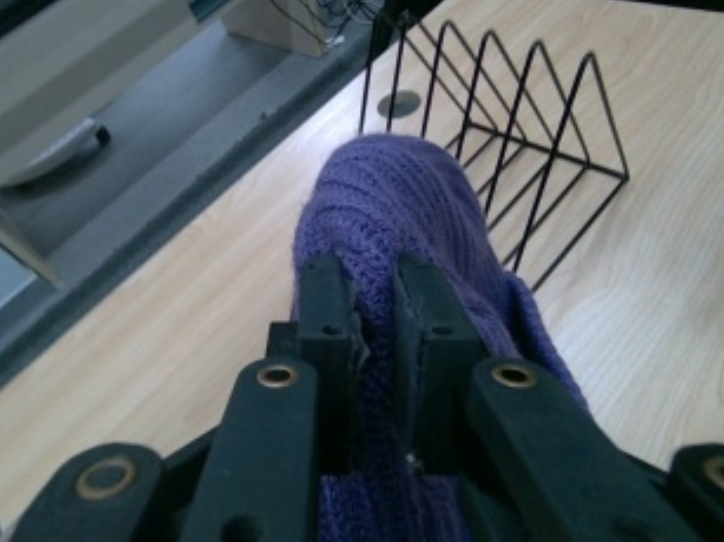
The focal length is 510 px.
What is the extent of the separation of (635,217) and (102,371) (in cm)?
47.8

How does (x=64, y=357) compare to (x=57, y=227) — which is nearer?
(x=64, y=357)

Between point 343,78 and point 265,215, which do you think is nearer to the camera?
point 265,215

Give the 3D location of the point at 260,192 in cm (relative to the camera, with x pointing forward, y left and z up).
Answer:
(54.5, 11.1, 8.5)

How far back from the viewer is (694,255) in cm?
40.0

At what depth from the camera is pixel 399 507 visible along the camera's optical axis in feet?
0.314

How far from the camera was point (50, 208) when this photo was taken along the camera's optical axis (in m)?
1.590

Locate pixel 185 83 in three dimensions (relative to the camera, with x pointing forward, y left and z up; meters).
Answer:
(1.842, 0.661, 0.699)

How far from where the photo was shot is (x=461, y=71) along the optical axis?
0.587 meters

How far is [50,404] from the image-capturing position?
1.455ft

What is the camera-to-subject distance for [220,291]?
47.8 centimetres

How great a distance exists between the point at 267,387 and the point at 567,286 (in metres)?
0.379

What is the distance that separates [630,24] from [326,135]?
13.57 inches

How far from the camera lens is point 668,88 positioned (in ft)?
1.651

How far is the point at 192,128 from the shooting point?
5.464 feet

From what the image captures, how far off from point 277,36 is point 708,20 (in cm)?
151.6

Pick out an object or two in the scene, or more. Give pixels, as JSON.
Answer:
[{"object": "rack", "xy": [508, 114]}, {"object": "beanie", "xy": [404, 206]}]

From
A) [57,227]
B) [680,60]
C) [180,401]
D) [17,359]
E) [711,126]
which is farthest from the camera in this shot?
[57,227]
